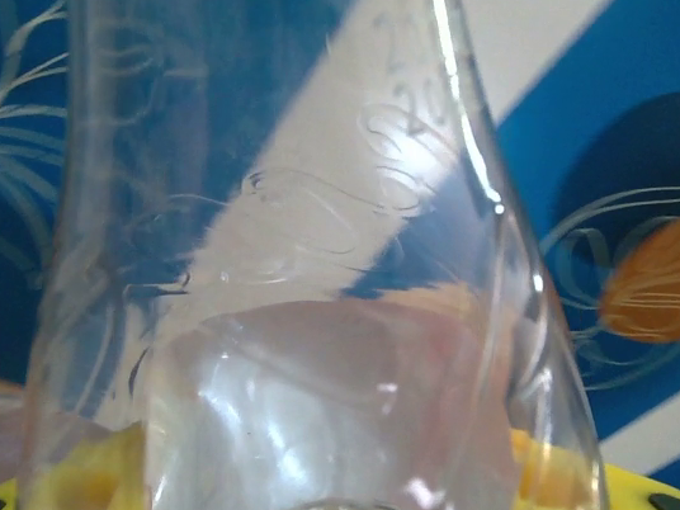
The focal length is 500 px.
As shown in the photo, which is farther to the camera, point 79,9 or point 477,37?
point 477,37

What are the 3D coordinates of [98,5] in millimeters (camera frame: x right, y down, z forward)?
(-131, -135, 262)

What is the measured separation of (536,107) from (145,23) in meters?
0.248

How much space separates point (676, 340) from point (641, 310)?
0.073m

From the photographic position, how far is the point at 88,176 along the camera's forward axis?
11.43 inches

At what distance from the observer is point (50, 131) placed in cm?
30.0

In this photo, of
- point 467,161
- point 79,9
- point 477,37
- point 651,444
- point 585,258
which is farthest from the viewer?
point 651,444

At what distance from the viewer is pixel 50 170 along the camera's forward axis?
316 millimetres

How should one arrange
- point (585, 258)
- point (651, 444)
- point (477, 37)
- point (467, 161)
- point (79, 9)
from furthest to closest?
point (651, 444), point (585, 258), point (467, 161), point (477, 37), point (79, 9)

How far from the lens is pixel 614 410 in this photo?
572 mm

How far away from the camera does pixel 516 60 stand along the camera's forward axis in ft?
1.036

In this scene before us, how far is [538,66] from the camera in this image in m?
0.320

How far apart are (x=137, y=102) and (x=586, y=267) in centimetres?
37.0

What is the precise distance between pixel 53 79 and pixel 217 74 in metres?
0.097

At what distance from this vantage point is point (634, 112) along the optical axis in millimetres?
347

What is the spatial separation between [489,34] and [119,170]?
0.236 meters

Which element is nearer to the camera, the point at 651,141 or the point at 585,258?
the point at 651,141

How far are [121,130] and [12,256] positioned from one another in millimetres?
148

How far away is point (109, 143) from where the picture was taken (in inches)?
11.34

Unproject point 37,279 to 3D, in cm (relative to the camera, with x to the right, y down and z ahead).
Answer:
(-23.0, 1.9, 36.5)

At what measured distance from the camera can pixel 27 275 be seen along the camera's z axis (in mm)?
361

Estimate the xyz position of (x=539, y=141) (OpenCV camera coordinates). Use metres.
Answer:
(0.138, -0.079, 0.352)

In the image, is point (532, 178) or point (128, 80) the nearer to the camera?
point (128, 80)
